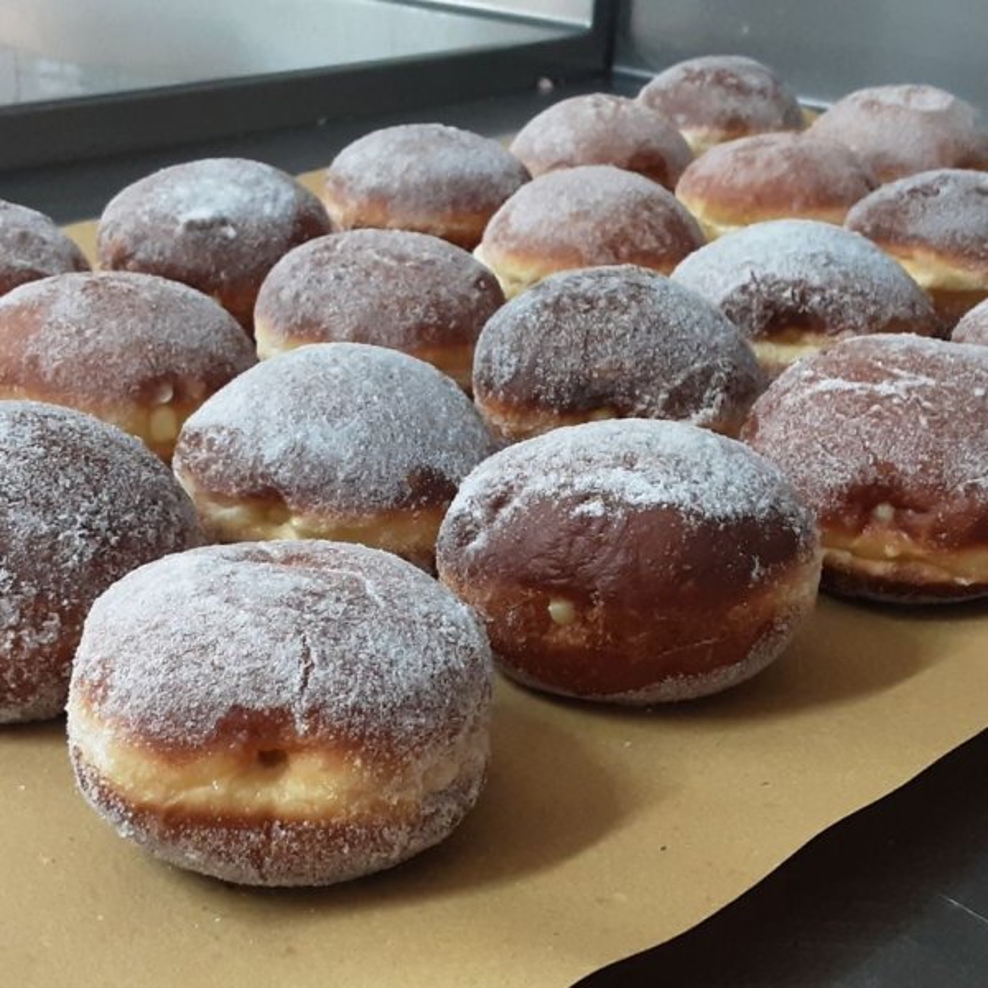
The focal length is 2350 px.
Tell me the distance from the viewpoint to the golden brown doughnut @ (x=280, y=710). Write numbers in words.
nineteen inches
Depth to the spot at (x=63, y=595), please. Write numbers in words.
twenty-two inches
how far the spot at (x=15, y=473) from the golden brown doughnut @ (x=280, y=710)
Write numbers in words.
four inches
Find the real distance, not the image one, between the spot at (x=63, y=595) and the spot at (x=954, y=725). Write numbers in words.
eight inches
